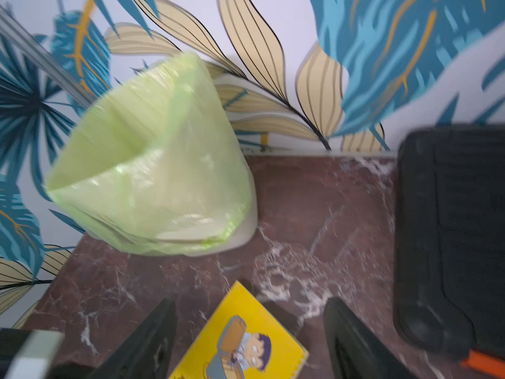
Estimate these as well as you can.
Determine if the end effector, advanced 200 millimetres along its pointing direction, would still be short of the leaf at (320,75). Yep
Is the book at (242,346) to the gripper's left or to its right? Left
How far do I shift left or right to line up with the leaf at (320,75)? Answer in millimetres. Roughly is fine. Spell it out. Right by one hundred eighteen millimetres
